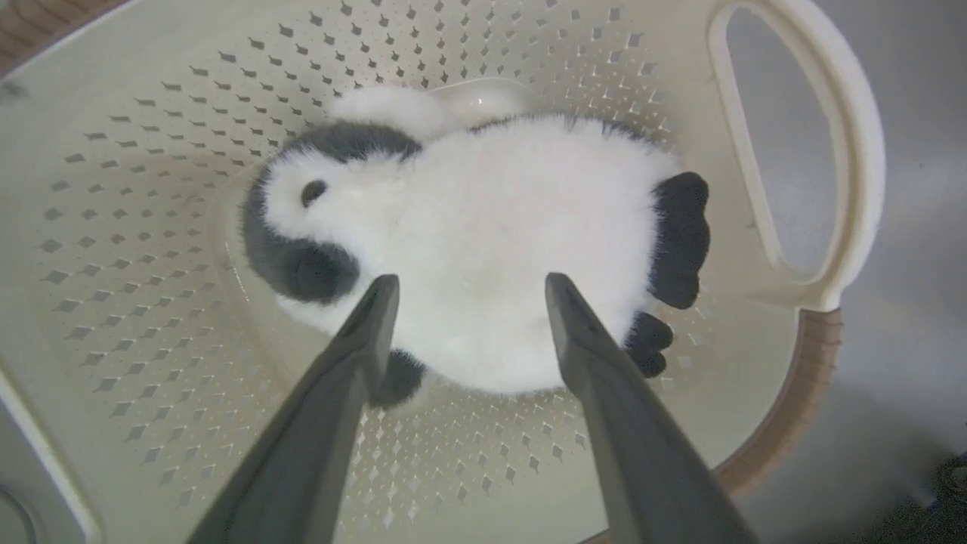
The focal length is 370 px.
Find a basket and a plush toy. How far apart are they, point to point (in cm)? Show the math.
Basket: at (137, 227), depth ≈ 18.7 cm
Plush toy: at (483, 234), depth ≈ 14.4 cm
Difference across the image ≈ 17.9 cm
Depth difference = 18.7 - 14.4 = 4.3 cm
Distance = √(difference across the image² + depth difference²) = √(17.9² + 4.3²) = 18.4 cm
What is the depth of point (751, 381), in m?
0.141
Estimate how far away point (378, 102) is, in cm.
20.6
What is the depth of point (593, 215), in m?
0.143
